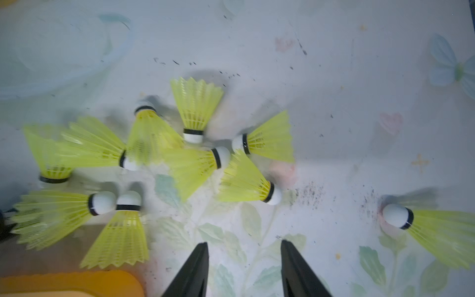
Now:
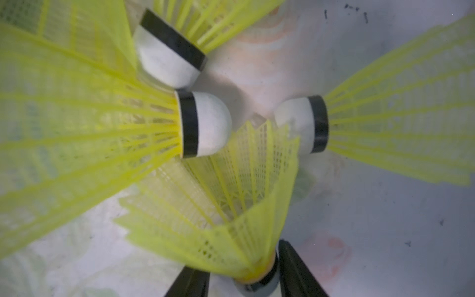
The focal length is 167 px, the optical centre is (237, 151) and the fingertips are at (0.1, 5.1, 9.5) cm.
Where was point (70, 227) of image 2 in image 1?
[183, 206]
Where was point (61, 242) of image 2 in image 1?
[183, 213]
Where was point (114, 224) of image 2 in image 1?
[196, 196]
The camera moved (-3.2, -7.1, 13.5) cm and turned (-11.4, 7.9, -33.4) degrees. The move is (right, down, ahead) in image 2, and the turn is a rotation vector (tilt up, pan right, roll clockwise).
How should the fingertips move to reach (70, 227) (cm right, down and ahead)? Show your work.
Same point in image 1: (183, 206)
Lens distortion: small
Corrected for the turn = (183, 206) rotated by (11.4, -7.9, 33.4) degrees = (146, 129)
Shift in y = 129 − 227 = -98 px
Pixels from centre = 129 − 151 = -22 px
Depth = (focal length × move down − pixels from centre × move ahead) ÷ shift = (167 × (-7.1) − (-22) × 13.5) ÷ (-98) = (-1185.7 − (-297)) ÷ (-98) = -888.7 ÷ (-98) = 9.1 cm
Right of the camera ≈ -9.2 cm
Down from the camera ≈ 3.8 cm
From the fingertips = (right, down, depth) − fingertips = (-9.2, 3.8, 9.1) − (0.1, 5.1, 9.5) = (-9.3, -1.3, -0.4) cm
Is that point where the fingertips would close? no
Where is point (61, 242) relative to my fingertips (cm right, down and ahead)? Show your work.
Same point in image 1: (183, 213)
Lens distortion: small
Corrected for the turn = (183, 213) rotated by (11.4, -7.9, 33.4) degrees = (142, 135)
Shift in y = 135 − 242 = -107 px
Pixels from centre = 135 − 151 = -16 px
Depth = (focal length × move down − pixels from centre × move ahead) ÷ shift = (167 × (-7.1) − (-16) × 13.5) ÷ (-107) = (-1185.7 − (-216)) ÷ (-107) = -969.7 ÷ (-107) = 9.1 cm
Right of the camera ≈ -9.7 cm
Down from the camera ≈ 4.6 cm
From the fingertips = (right, down, depth) − fingertips = (-9.7, 4.6, 9.1) − (0.1, 5.1, 9.5) = (-9.8, -0.5, -0.4) cm
Is that point where the fingertips would close? no
